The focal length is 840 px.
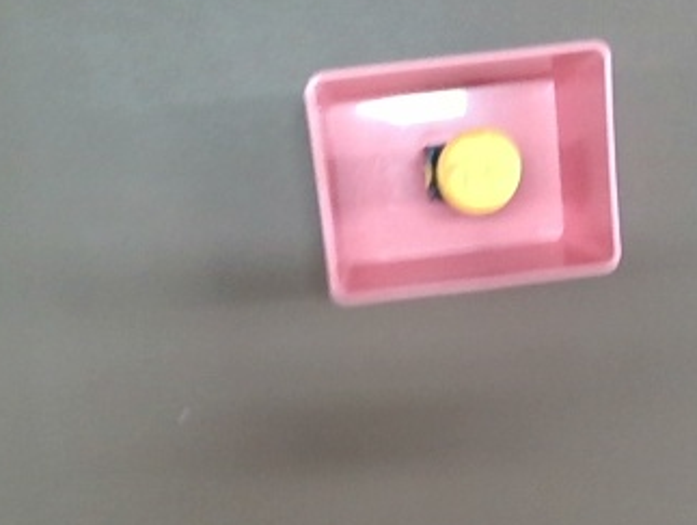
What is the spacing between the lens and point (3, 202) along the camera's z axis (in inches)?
18.36

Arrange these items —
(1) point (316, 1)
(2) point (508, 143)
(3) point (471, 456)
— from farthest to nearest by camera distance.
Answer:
(3) point (471, 456), (1) point (316, 1), (2) point (508, 143)

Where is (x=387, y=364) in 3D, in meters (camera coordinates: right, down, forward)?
(0.023, 0.060, 0.484)

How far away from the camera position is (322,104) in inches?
17.93

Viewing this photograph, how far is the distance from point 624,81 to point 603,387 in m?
0.17

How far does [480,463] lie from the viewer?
49.3 cm

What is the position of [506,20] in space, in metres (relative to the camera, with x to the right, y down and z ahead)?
(0.085, -0.130, 0.465)

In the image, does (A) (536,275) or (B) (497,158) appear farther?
(A) (536,275)

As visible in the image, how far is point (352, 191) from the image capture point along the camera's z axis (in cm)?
47.2

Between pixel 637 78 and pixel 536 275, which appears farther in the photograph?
pixel 637 78

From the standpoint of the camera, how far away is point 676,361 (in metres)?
0.49

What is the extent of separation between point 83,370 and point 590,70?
319 mm

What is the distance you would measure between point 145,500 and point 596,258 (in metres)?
0.29

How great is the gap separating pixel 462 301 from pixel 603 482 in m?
0.14

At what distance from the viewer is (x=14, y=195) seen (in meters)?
0.47

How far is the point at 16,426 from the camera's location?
18.93 inches

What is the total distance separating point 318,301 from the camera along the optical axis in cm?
47.9

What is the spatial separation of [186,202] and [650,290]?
0.888 feet

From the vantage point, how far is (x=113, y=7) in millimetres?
457

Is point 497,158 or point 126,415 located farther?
point 126,415

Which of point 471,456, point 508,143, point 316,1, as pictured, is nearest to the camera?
point 508,143

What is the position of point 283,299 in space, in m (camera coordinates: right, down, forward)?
(-0.037, 0.022, 0.478)

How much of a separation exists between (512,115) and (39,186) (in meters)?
0.26
